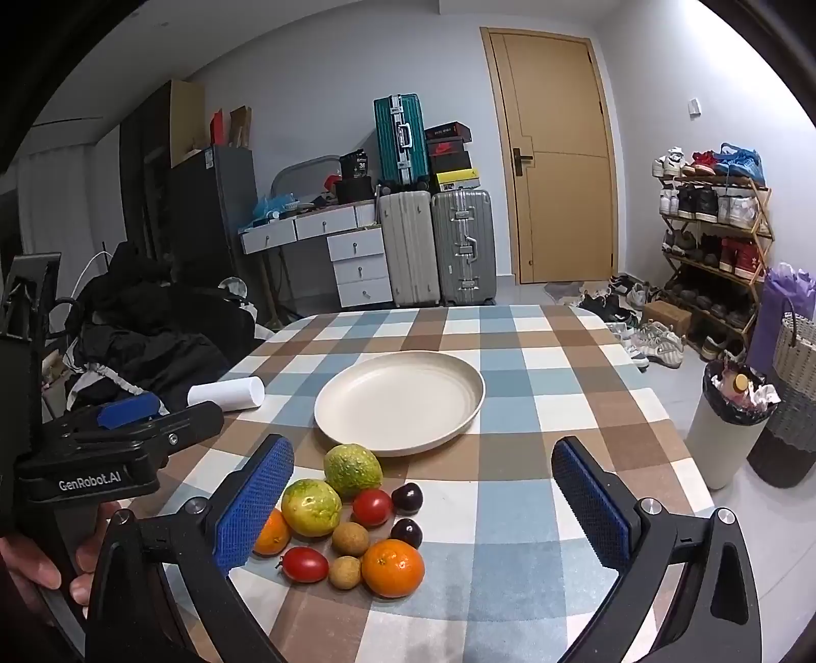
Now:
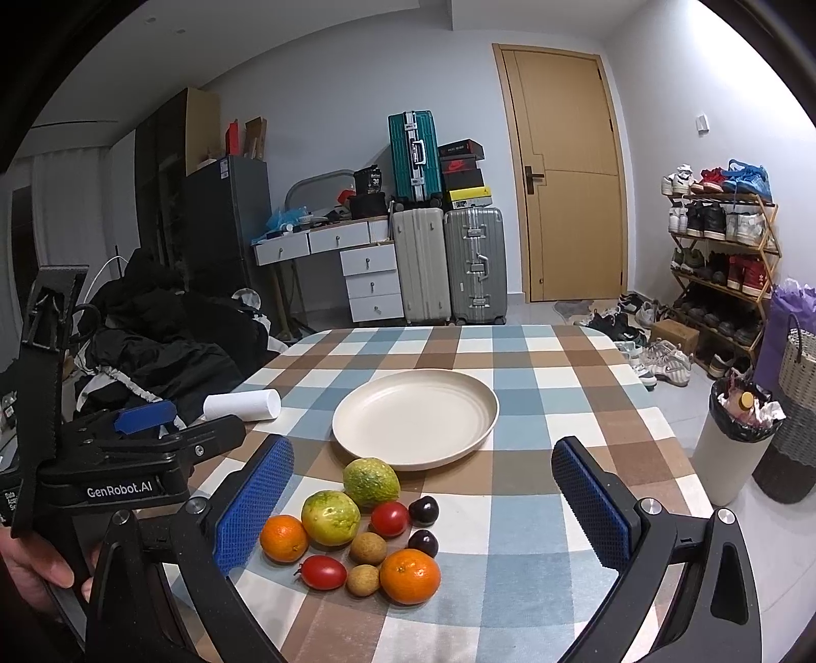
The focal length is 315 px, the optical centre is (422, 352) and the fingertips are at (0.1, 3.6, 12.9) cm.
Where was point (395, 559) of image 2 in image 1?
[376, 550]
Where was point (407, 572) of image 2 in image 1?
[388, 564]
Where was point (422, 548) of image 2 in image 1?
[405, 538]
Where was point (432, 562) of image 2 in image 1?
[415, 553]
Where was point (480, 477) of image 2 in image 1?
[466, 462]
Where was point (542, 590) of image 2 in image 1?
[533, 581]
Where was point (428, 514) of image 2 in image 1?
[411, 502]
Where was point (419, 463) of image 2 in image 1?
[403, 448]
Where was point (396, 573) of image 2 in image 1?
[377, 565]
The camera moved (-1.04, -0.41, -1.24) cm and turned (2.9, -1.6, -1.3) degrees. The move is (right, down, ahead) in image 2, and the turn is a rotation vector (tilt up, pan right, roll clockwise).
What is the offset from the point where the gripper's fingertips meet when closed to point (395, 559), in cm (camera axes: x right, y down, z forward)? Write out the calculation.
In image 1: (376, 550)
Lens distortion: too large to triangulate
Depth ≈ 18.8 cm
Right of the camera ≈ -1.9 cm
Down from the camera ≈ 14.7 cm
Offset = (right, down, depth) - fingertips = (-1.9, 14.7, 18.8) - (0.1, 3.6, 12.9) = (-2.0, 11.1, 5.9) cm
Between the fingers? no
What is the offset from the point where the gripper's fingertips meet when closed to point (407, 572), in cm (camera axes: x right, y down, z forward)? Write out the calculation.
In image 1: (388, 564)
Lens distortion: too large to triangulate
Depth ≈ 17.7 cm
Right of the camera ≈ -1.1 cm
Down from the camera ≈ 15.1 cm
Offset = (right, down, depth) - fingertips = (-1.1, 15.1, 17.7) - (0.1, 3.6, 12.9) = (-1.2, 11.5, 4.8) cm
Between the fingers? no
